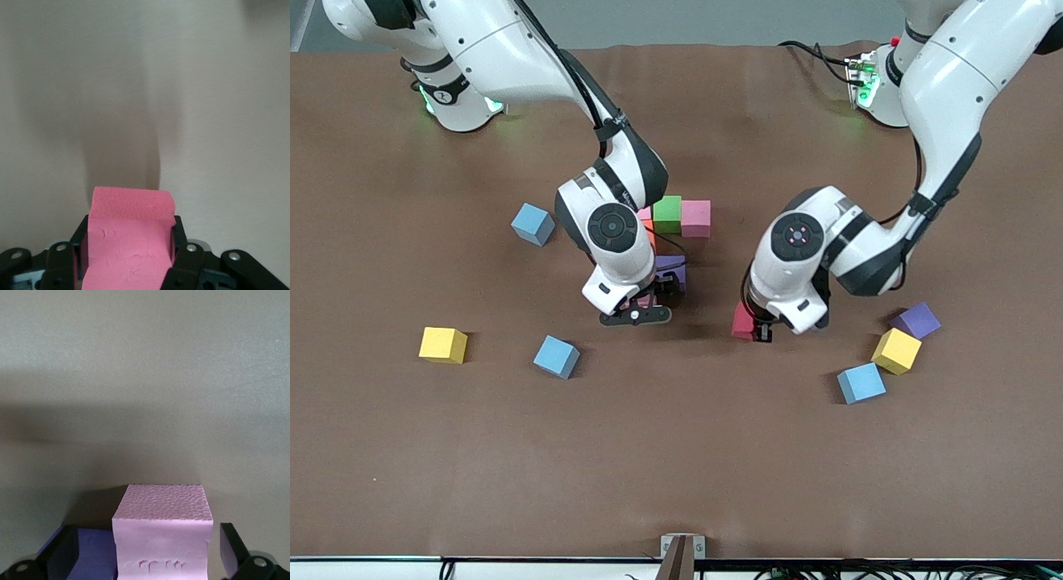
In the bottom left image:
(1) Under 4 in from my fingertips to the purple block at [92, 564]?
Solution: yes
